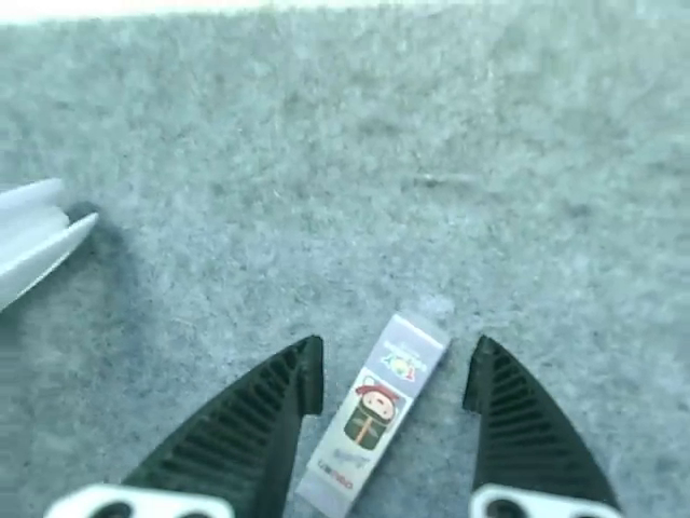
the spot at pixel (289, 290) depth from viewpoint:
15.1 cm.
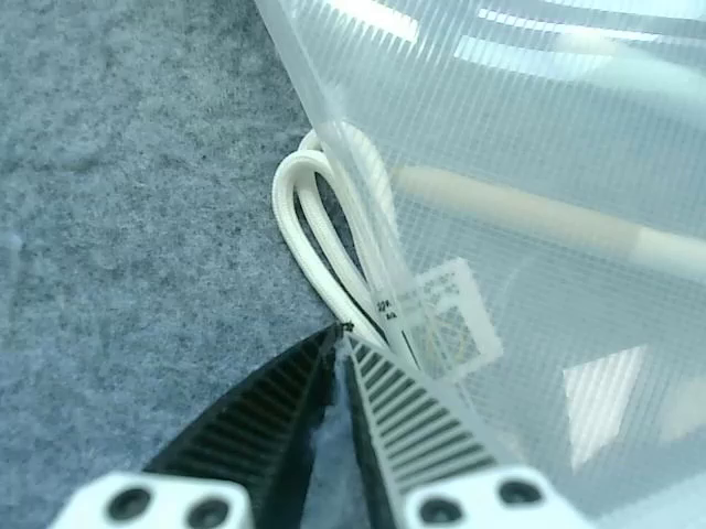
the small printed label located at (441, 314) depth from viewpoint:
13.3 cm.
